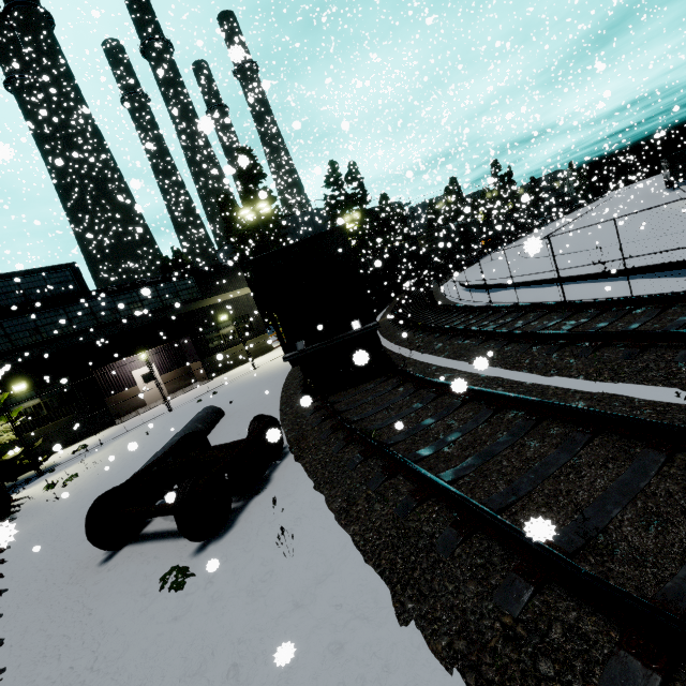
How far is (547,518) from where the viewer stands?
3301 mm

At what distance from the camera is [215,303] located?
25.5 m

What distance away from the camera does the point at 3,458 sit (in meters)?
15.6

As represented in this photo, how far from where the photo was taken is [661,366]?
5.17 m

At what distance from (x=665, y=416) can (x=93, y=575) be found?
840 centimetres

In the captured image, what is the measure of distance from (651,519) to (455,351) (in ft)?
23.0

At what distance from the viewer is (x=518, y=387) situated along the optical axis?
625 cm

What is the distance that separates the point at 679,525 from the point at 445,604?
201 cm

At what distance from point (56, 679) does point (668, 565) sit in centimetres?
584

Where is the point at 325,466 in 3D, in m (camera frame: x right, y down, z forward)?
(-0.31, 2.16, 5.99)

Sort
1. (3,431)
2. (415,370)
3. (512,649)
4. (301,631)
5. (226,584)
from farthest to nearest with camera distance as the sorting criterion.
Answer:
(3,431), (415,370), (226,584), (301,631), (512,649)

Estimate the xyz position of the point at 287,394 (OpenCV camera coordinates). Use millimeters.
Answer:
(-1922, 1810, 11945)

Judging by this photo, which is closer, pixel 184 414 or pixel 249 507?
pixel 249 507

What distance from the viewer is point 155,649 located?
3.61 metres

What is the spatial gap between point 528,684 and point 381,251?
116ft

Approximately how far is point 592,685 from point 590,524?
129 cm

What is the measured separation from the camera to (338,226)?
9.49 metres

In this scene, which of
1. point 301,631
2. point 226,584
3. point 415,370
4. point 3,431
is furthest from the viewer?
point 3,431

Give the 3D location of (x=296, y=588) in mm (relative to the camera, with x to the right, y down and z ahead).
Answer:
(-503, 2654, 3701)

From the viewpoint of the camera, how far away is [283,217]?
38812mm

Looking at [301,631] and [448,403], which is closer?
[301,631]

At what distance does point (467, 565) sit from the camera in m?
3.12

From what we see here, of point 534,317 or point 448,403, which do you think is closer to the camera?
point 448,403
